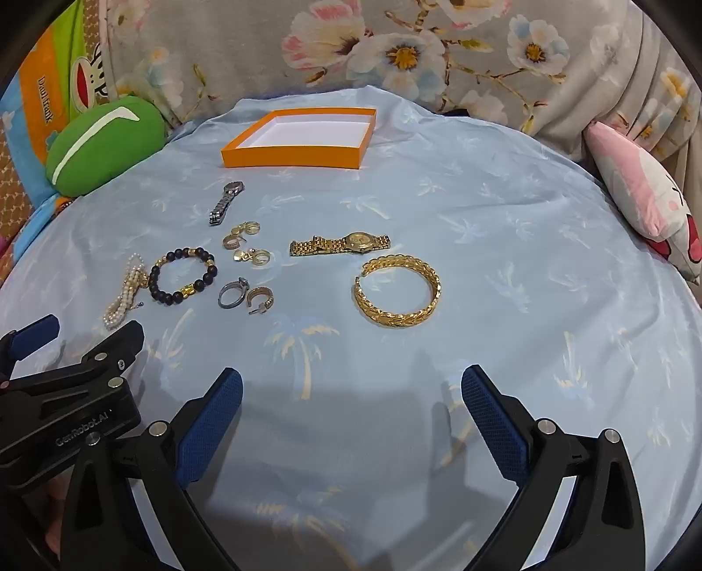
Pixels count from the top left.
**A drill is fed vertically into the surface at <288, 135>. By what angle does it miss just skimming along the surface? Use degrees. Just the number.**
83

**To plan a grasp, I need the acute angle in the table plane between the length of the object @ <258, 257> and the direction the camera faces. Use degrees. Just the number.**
90

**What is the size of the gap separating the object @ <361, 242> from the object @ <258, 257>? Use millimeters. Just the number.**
16

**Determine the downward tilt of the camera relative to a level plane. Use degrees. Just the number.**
46

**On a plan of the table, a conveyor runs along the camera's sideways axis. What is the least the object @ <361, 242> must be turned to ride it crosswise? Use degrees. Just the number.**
86

